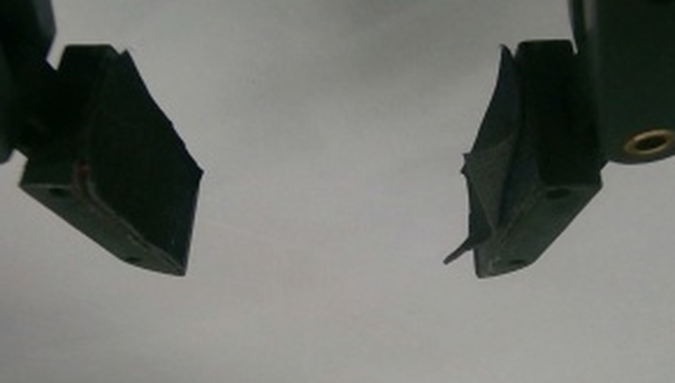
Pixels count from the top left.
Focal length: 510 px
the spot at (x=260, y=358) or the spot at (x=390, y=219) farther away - The spot at (x=260, y=358).
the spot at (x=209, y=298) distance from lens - 22.1cm.
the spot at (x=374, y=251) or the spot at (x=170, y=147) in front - The spot at (x=170, y=147).
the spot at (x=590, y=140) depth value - 7.5cm.
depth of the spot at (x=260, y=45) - 14.5cm.
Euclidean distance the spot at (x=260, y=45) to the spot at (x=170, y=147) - 5.4cm.
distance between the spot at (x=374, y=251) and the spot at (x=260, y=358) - 9.7cm.
